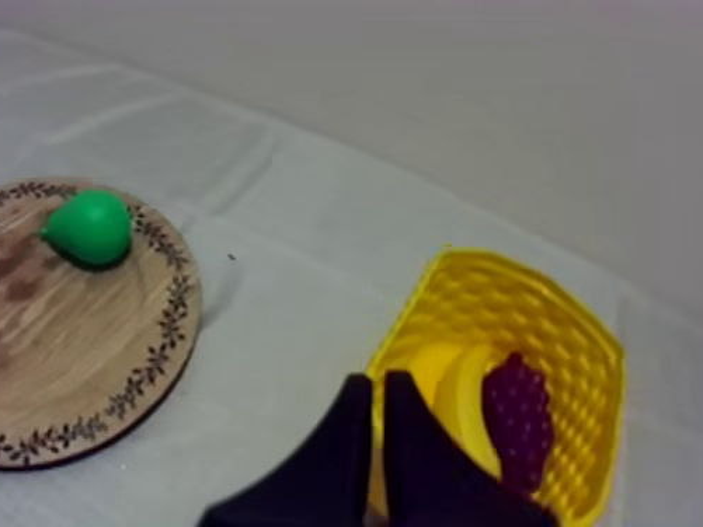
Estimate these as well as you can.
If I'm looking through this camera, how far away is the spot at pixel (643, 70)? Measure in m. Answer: 0.509 m
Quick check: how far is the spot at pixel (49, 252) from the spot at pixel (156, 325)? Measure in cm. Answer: 13.5 cm
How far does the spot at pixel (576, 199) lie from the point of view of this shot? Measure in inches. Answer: 24.2 in
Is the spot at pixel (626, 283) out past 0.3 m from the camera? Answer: yes
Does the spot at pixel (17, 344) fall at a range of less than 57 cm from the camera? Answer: yes
